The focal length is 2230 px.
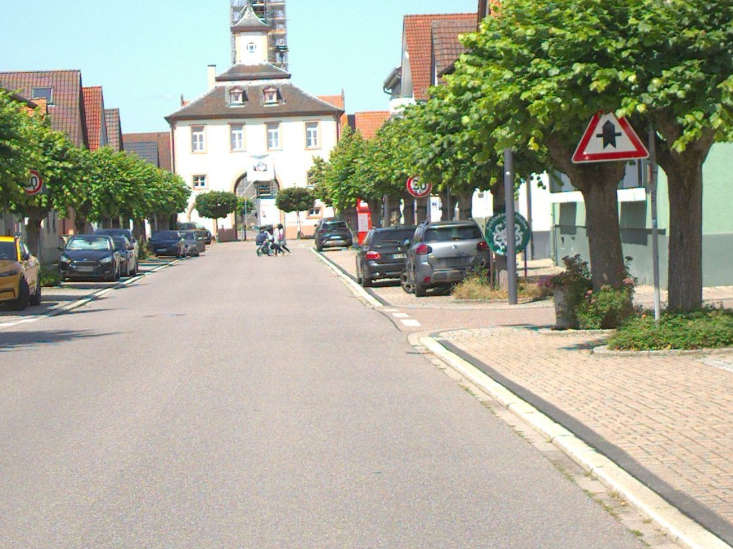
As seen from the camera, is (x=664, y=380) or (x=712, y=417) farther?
(x=664, y=380)

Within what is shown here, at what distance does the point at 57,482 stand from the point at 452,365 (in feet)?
39.8

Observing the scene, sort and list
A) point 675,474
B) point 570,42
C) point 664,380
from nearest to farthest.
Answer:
point 675,474 → point 664,380 → point 570,42

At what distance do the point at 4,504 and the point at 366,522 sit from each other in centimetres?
228

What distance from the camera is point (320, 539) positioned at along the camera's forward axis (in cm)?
1112

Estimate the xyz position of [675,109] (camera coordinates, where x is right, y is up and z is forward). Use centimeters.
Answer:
(325, 173, 2366)

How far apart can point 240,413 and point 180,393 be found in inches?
89.7

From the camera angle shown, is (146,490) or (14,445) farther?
(14,445)

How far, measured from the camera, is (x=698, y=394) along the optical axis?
19.2 meters

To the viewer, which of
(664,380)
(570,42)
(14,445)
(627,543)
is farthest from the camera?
(570,42)

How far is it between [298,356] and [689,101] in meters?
5.96

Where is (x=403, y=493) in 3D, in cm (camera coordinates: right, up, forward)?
(22, -126, 1292)

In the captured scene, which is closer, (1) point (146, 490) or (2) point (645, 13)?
(1) point (146, 490)

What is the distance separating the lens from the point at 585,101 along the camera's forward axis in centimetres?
2365

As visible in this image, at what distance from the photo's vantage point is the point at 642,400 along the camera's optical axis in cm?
1881

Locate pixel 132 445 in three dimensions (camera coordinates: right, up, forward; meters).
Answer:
(-1.67, -1.21, 15.83)

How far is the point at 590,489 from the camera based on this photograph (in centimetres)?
1345

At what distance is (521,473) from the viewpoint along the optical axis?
1426 cm

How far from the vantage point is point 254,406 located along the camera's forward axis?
63.0 feet

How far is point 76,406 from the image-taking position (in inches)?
768

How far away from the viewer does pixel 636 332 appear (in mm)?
29260

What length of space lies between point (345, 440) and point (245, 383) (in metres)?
6.04

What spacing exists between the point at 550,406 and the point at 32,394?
5422mm
